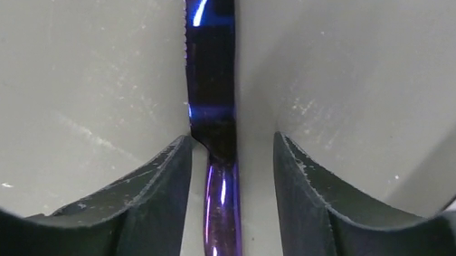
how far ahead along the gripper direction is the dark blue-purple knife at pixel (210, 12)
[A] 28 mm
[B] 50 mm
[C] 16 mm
A
